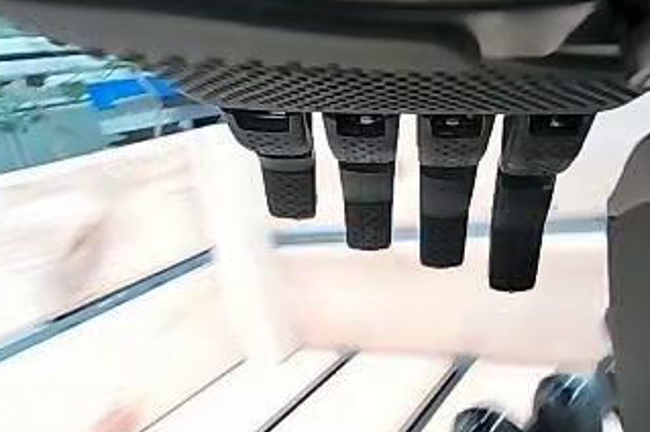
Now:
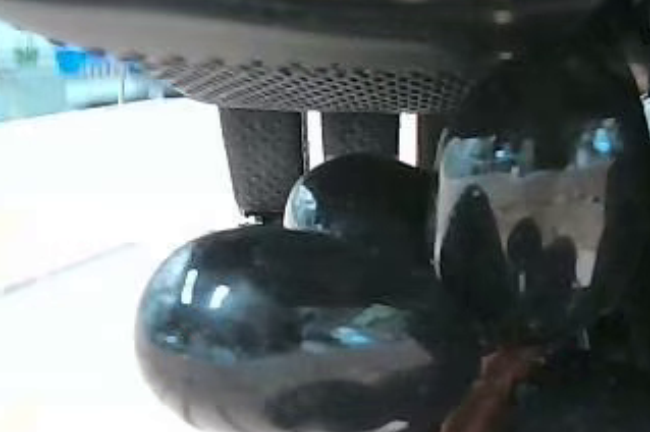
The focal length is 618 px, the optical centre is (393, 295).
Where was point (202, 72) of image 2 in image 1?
on the gripper
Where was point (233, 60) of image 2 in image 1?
on the gripper
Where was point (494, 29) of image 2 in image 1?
on the gripper
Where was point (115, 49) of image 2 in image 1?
on the gripper
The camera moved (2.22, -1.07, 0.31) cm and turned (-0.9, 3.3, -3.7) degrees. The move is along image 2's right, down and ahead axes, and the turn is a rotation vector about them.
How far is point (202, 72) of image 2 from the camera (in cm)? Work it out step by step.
Same point in image 1: it moves with the camera, so can't triangulate
Depth by eye: about 7.1 cm
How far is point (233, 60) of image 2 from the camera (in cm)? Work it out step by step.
Same point in image 1: it moves with the camera, so can't triangulate
Depth by eye: about 6.8 cm
